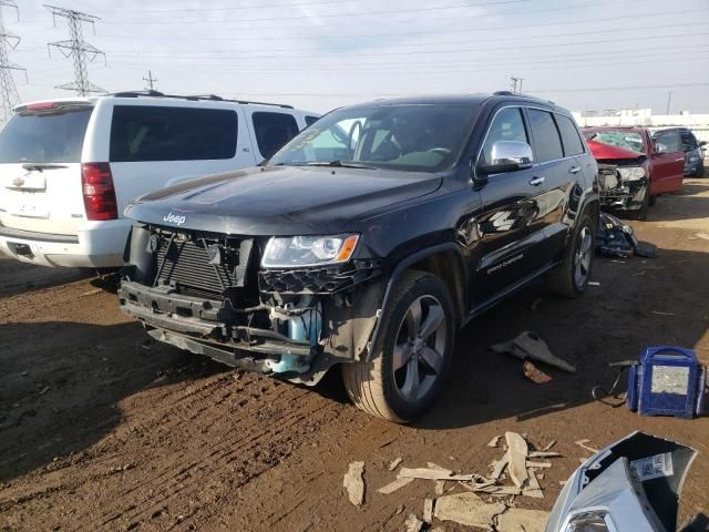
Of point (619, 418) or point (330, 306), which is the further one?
point (619, 418)

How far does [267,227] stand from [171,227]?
71 cm

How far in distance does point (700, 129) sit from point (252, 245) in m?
49.4

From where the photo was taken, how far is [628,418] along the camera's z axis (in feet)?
11.4

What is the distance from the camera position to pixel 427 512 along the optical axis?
2.60m

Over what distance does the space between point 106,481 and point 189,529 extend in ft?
2.02

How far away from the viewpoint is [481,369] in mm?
4121

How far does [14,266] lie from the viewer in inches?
295

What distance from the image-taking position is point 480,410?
3531mm

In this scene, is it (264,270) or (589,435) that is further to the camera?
(589,435)

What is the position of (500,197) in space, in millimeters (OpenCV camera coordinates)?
(1043, -488, 3924)

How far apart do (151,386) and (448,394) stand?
206 cm

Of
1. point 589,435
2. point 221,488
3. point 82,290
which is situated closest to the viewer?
point 221,488

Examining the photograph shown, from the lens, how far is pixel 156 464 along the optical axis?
293cm

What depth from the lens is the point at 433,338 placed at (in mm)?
3459

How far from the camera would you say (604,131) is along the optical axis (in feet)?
43.7

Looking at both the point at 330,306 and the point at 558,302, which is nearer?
the point at 330,306

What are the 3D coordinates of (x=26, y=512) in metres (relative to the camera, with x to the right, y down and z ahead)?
(-1.54, 1.15, 2.56)

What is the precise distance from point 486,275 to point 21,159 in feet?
15.0

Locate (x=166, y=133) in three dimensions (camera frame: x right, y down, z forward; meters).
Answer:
(-1.99, -1.40, 5.82)

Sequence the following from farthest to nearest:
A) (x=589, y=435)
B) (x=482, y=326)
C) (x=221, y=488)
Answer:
1. (x=482, y=326)
2. (x=589, y=435)
3. (x=221, y=488)

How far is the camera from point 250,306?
2.91m

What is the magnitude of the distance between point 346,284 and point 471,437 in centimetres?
129
